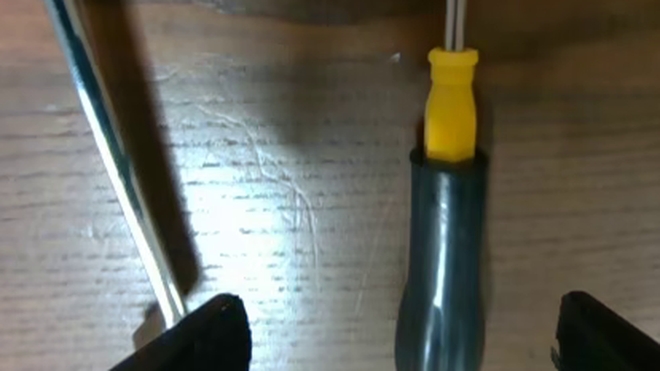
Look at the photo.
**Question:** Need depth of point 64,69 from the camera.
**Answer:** around 11.9 centimeters

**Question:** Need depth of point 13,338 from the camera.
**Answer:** around 15.2 centimeters

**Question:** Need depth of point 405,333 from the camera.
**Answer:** around 13.3 centimeters

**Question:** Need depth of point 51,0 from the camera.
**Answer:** around 10.3 centimeters

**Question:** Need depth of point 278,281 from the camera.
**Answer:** around 14.2 centimeters

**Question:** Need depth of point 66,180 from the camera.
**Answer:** around 13.1 centimeters

